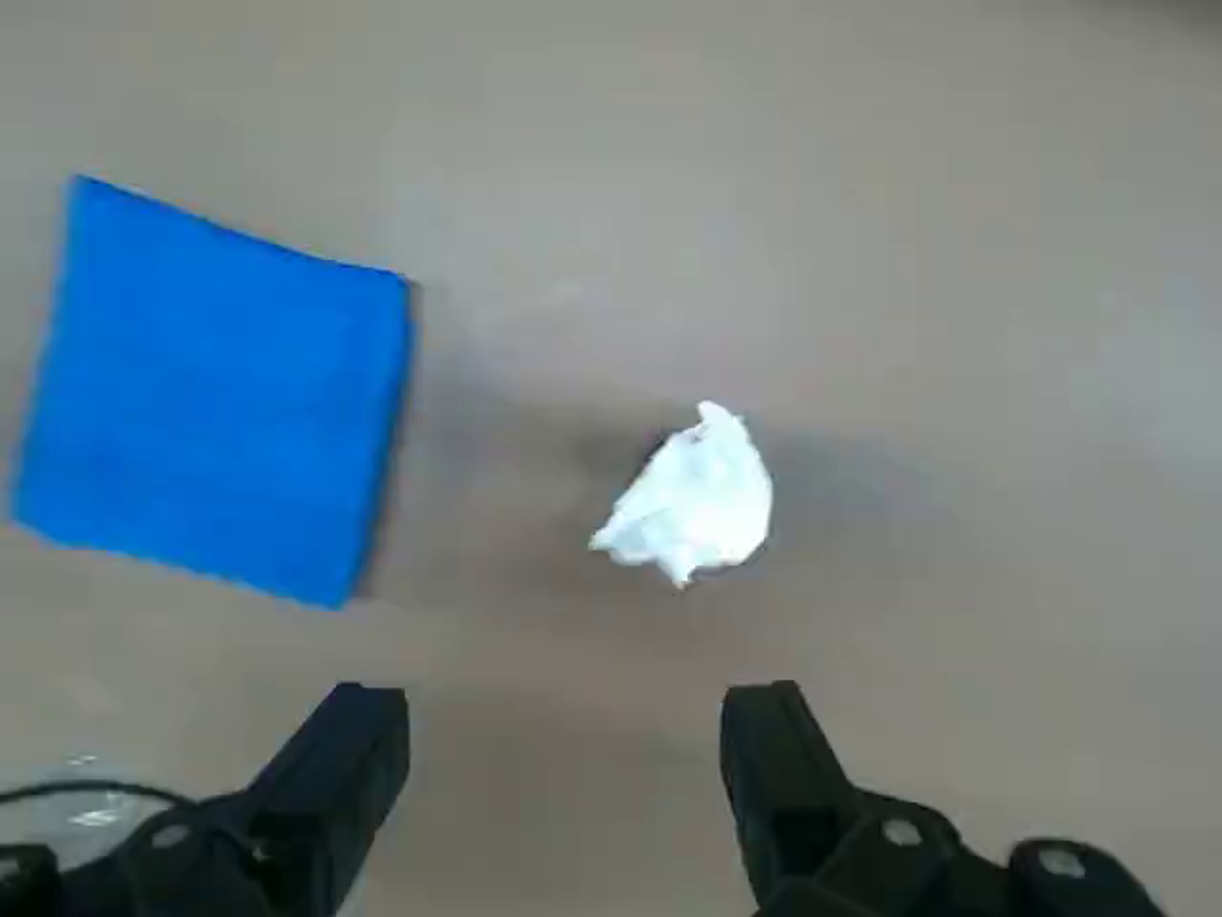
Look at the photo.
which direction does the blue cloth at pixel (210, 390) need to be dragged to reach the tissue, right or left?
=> Right.
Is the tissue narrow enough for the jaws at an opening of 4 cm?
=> No.
